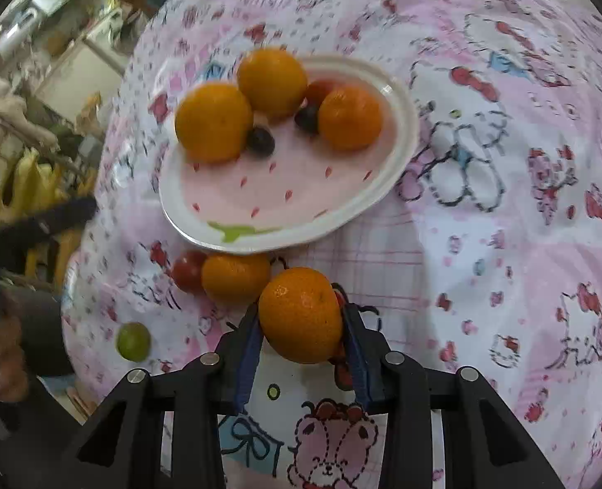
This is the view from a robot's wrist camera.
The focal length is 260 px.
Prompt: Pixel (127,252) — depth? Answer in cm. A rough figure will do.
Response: 20

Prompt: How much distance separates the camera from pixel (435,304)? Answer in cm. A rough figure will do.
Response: 11

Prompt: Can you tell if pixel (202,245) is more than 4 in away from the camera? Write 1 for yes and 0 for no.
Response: 1

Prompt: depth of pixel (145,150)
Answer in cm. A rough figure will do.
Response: 23

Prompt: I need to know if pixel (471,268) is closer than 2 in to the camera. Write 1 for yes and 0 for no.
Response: 0

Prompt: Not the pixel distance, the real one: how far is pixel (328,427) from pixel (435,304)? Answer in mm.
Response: 86

